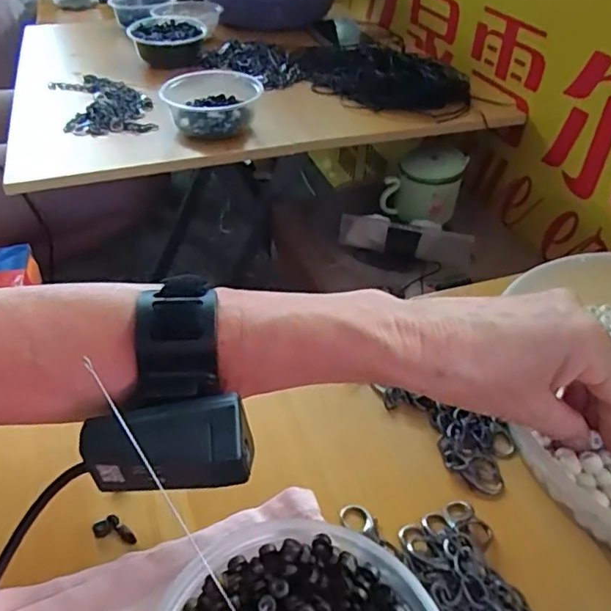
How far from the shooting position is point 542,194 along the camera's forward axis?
0.710 metres

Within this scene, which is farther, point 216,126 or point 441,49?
point 441,49

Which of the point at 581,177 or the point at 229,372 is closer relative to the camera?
the point at 229,372

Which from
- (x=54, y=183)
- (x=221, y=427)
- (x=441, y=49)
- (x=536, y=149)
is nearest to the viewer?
(x=221, y=427)

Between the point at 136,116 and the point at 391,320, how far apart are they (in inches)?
20.32

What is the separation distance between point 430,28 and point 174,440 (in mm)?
791

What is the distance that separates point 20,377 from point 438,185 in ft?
1.847

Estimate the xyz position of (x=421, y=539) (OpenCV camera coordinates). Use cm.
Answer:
(5.6, 11.4, 29.1)

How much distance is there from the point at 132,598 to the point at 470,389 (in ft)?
0.591

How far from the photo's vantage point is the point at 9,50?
4.140 ft

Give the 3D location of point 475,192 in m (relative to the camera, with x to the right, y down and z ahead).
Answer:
(0.239, -0.160, 0.814)

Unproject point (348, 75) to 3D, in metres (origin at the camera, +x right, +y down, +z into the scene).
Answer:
(0.056, -0.298, 0.727)

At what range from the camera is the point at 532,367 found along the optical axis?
0.870 feet

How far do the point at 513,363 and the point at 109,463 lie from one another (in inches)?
7.12

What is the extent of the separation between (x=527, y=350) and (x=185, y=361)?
0.153 m

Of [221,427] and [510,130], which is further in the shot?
[510,130]

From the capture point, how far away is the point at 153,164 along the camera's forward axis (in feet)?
1.884

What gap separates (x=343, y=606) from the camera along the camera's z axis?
0.771 ft

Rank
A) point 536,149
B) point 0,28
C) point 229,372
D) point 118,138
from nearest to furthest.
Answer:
1. point 229,372
2. point 118,138
3. point 536,149
4. point 0,28

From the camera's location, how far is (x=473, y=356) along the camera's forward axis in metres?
0.258

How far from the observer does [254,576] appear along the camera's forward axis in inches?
9.54

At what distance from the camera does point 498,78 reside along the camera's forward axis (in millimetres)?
720

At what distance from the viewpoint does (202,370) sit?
0.261 metres
